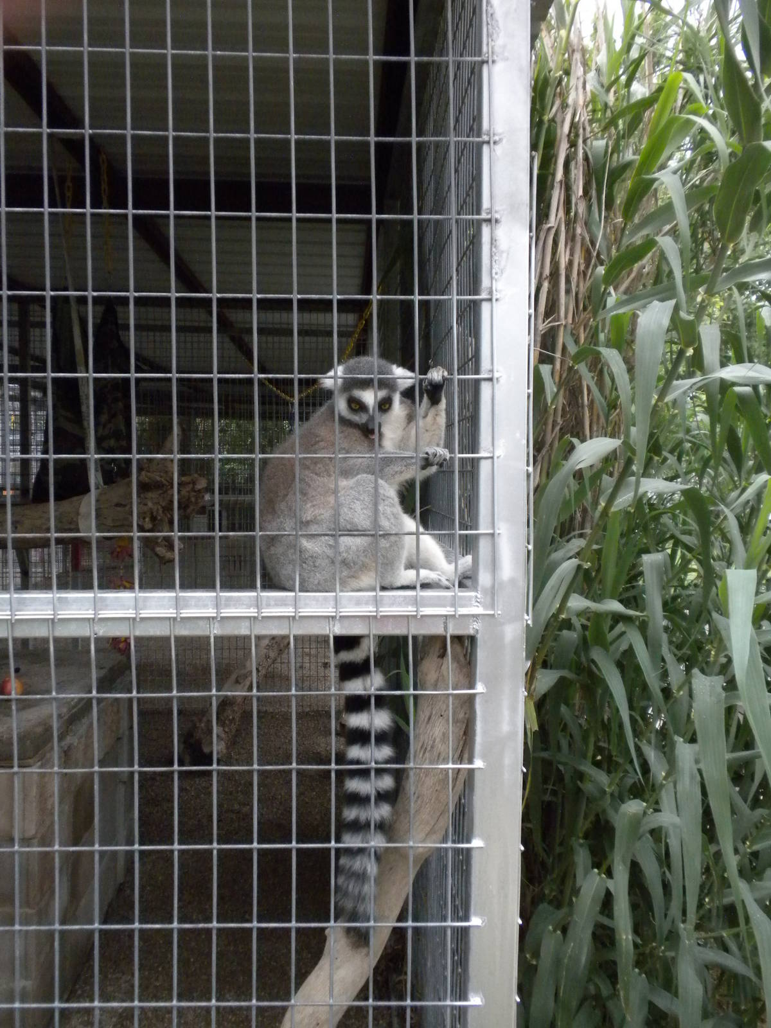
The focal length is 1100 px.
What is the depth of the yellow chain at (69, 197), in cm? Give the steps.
Opposite edges: (70, 162), (67, 241)
True size ≈ 29.6 cm
Size in pixels = sqrt((70 - 67)^2 + (241 - 162)^2) = 79 px
Distance = focal length * true size / size in pixels = 1100 * 29.6 / 79 = 412.2 cm
